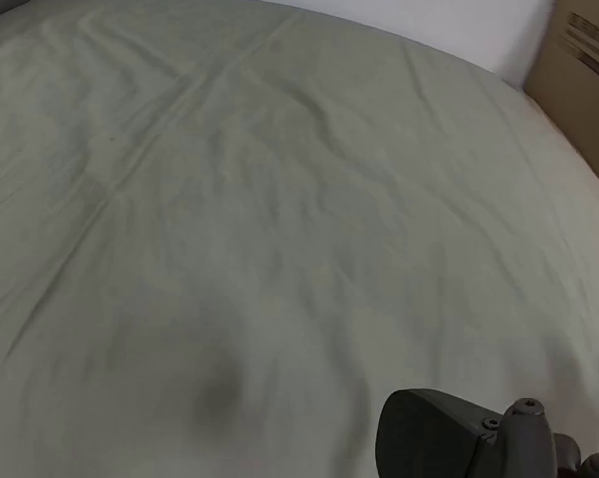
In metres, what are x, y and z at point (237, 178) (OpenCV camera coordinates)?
(-0.049, -0.049, 0.288)

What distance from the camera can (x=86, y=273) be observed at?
19.0cm

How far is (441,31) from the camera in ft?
2.986

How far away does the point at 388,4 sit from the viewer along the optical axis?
85.6 cm

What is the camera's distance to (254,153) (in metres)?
0.317

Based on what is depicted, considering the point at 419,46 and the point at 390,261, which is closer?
the point at 390,261

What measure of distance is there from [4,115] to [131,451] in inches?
13.42

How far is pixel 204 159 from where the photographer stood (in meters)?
0.293

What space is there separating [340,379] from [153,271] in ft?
0.427

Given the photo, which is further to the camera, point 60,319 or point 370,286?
point 370,286

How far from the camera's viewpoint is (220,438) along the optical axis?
0.524 ft

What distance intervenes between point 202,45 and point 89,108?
0.828 ft

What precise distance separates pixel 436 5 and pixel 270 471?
43.57 inches

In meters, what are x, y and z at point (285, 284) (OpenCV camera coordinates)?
(-0.009, 0.029, 0.234)

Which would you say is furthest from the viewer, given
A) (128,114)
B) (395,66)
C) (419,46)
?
(419,46)

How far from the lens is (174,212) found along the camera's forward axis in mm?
245

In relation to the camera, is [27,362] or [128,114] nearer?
[27,362]

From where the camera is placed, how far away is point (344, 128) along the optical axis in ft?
1.307

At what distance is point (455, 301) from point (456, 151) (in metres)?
0.256

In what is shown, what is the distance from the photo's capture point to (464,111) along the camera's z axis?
1.908 ft

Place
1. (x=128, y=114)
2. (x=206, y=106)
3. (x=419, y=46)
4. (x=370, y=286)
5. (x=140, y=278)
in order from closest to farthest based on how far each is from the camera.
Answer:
(x=140, y=278) → (x=370, y=286) → (x=128, y=114) → (x=206, y=106) → (x=419, y=46)

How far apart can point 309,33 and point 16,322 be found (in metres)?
0.701

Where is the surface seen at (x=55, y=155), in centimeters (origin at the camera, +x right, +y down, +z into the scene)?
(-19.9, -7.1, 24.5)
